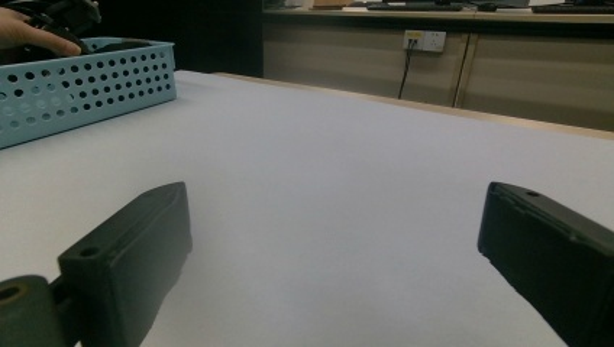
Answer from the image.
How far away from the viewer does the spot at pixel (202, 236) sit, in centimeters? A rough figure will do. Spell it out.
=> Twenty-two centimetres
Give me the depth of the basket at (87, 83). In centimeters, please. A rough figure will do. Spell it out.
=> Thirty-eight centimetres
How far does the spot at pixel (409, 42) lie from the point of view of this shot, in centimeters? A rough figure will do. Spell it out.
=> One hundred thirty-six centimetres
